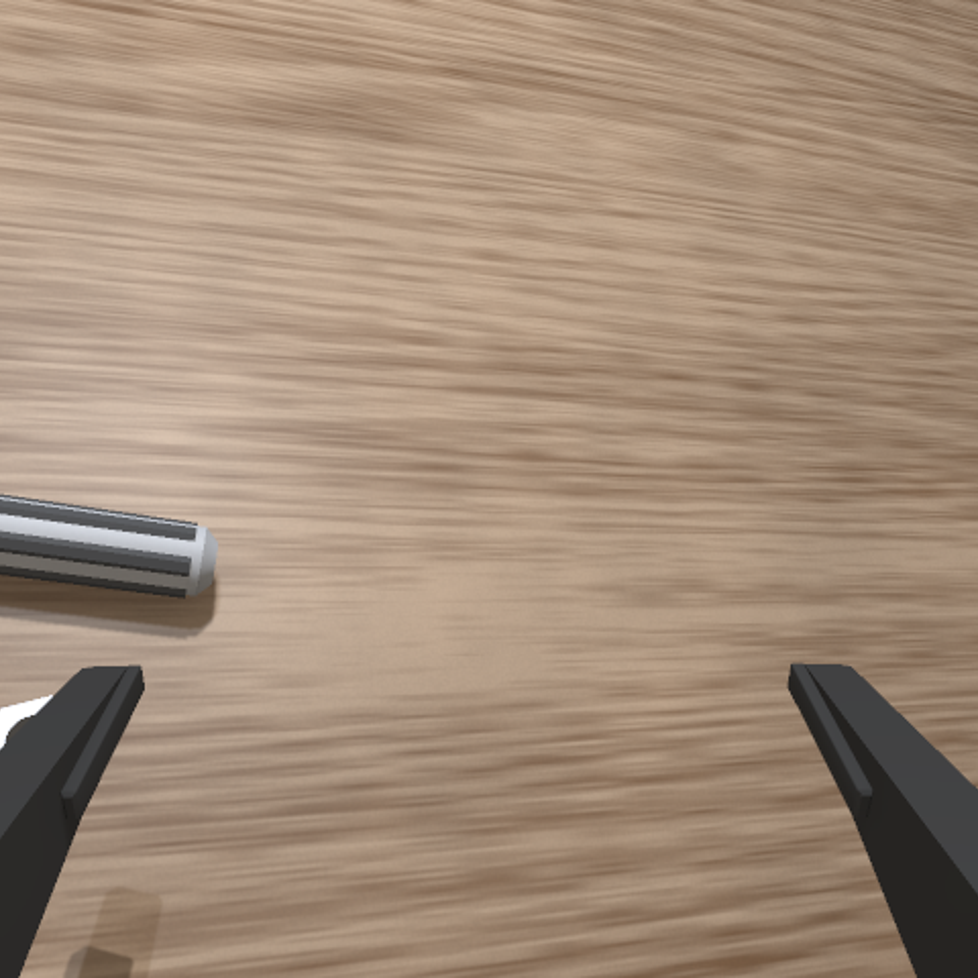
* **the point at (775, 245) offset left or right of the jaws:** Right 10.8 centimetres.
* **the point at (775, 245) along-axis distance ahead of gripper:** 21.7 centimetres.
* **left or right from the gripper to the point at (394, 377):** Left.
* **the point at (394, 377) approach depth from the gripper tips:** 12.2 centimetres.
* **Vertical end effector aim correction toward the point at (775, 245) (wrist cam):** Up.
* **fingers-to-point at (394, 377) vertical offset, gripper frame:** Up 1.0 centimetres.
